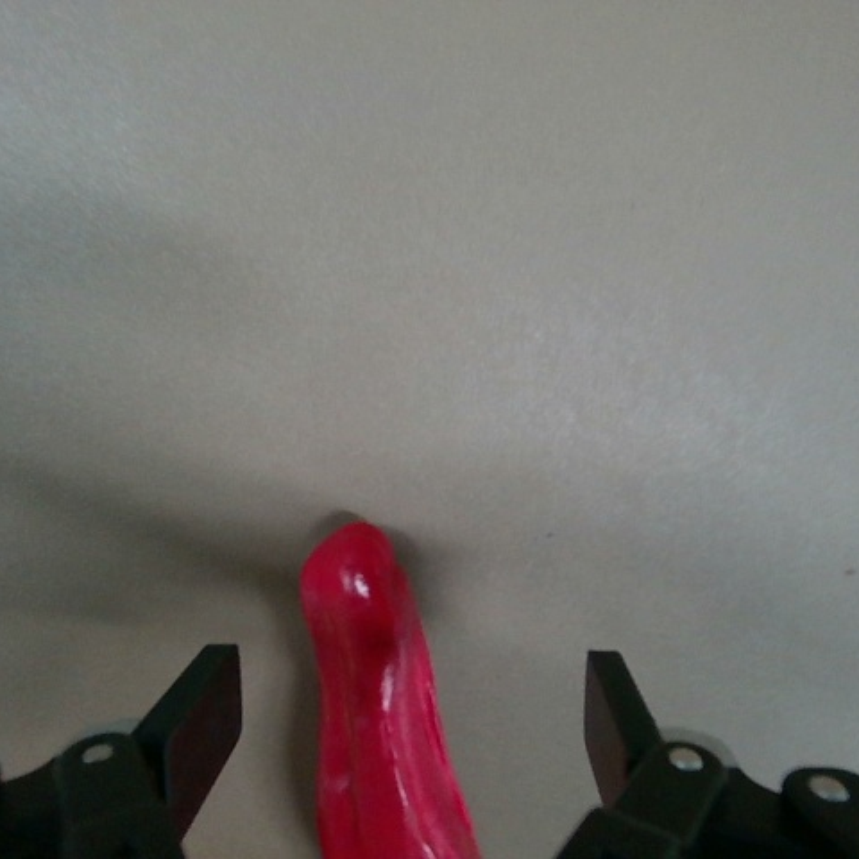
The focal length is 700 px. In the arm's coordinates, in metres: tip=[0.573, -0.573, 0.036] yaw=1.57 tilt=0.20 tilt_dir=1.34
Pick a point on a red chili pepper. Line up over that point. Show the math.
Red chili pepper: pixel (371, 718)
Going straight down, the gripper lands at: (406, 673)
Gap right in the image ~ -0.009 m
Gap up in the image ~ -0.010 m
Image right, in the arm's axes = (cos(yaw), sin(yaw)) = (cos(1.57), sin(1.57)) = (0.001, 1.000)
Image up, in the arm's axes = (-sin(yaw), cos(yaw)) = (-1.000, 0.001)
Move = gap right * image right + gap up * image up = -0.009 * (0.001, 1.000) + (-0.010) * (-1.000, 0.001) = (0.010, -0.009) m
Target = tip + move = (0.573, -0.573) + (0.010, -0.009) = (0.583, -0.582) m
Distance to move = sqrt(0.010**2 + (-0.009)**2) = 0.013 m
Lined up before the move (within 0.02 m)? 0.013 < 0.02, so yes
